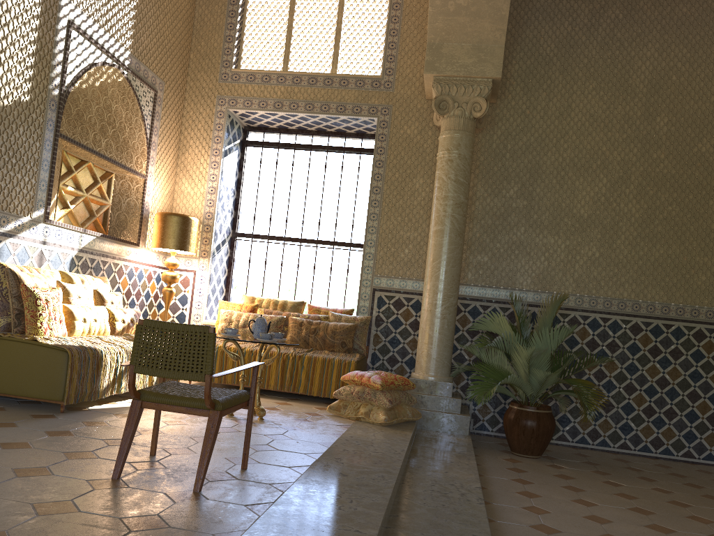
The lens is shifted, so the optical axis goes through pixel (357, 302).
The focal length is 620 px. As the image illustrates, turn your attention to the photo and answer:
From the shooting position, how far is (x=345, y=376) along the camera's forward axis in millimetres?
8748

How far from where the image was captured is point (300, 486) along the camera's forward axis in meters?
4.92

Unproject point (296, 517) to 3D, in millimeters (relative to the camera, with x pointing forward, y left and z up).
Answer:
(4177, 408, -1453)

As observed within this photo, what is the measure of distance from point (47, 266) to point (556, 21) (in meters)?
9.03

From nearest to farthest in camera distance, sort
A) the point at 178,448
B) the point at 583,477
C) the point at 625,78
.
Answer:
the point at 178,448 → the point at 583,477 → the point at 625,78

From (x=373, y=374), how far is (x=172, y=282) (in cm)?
413

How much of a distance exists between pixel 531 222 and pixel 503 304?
4.86 feet

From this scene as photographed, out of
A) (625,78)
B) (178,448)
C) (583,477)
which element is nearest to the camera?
(178,448)

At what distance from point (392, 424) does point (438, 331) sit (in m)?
2.00

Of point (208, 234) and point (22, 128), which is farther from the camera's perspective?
point (208, 234)

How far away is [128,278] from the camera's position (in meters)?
10.2

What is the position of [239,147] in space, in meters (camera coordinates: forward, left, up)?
(12.22, 2.33, 3.06)

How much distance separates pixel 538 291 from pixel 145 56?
7551 millimetres

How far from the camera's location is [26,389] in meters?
6.72

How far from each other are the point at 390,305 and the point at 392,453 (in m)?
4.53

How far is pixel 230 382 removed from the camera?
9824 millimetres

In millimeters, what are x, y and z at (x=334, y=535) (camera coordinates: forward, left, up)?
(3919, 144, -1478)

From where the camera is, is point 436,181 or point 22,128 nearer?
point 22,128

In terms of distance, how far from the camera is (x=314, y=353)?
32.6 feet

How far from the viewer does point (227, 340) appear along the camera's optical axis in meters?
7.69

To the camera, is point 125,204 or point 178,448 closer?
point 178,448

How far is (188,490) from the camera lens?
14.8 ft

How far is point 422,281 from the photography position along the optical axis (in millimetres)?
10762
